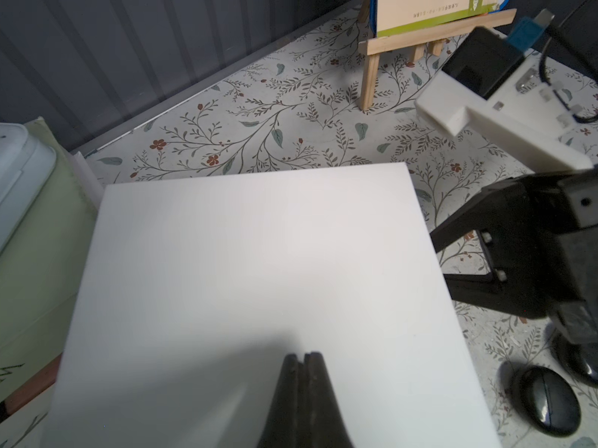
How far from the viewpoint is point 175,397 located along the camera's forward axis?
0.094 meters

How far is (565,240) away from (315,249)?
0.345 feet

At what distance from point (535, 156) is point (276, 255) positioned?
0.439ft

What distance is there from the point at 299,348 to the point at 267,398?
20mm

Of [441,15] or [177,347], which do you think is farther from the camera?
[441,15]

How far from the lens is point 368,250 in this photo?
12.1 centimetres

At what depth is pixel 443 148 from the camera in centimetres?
34.3

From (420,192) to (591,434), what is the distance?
24.9 centimetres

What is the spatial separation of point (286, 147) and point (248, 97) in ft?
0.342

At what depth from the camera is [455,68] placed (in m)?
0.135

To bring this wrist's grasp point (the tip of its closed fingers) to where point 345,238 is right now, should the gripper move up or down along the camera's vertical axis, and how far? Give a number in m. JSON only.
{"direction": "up", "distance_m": 0.043}

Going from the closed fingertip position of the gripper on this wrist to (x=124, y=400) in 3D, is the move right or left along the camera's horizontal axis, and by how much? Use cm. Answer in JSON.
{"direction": "left", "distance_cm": 6.5}

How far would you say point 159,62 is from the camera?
0.350 m

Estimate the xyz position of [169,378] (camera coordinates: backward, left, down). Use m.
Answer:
(-0.097, 0.050, 0.055)

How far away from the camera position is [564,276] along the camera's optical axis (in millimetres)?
110

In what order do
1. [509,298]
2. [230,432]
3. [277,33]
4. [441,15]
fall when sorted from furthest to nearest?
1. [277,33]
2. [441,15]
3. [509,298]
4. [230,432]

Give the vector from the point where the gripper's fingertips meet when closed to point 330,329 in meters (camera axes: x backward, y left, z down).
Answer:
(-0.010, -0.013, -0.009)

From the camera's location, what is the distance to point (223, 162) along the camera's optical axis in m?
0.318

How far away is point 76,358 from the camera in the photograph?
98 mm

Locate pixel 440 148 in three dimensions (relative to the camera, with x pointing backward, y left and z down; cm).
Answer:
(-34.3, -19.3, -9.7)

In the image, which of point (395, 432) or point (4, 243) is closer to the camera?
point (395, 432)

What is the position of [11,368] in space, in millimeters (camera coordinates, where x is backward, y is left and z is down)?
(-156, 176, 83)

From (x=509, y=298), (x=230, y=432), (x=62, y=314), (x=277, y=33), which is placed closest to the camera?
(x=230, y=432)

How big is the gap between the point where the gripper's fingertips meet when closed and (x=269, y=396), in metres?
0.016

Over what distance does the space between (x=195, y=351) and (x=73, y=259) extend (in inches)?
5.01

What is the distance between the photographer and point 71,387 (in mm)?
94

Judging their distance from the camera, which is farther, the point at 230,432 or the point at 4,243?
the point at 4,243
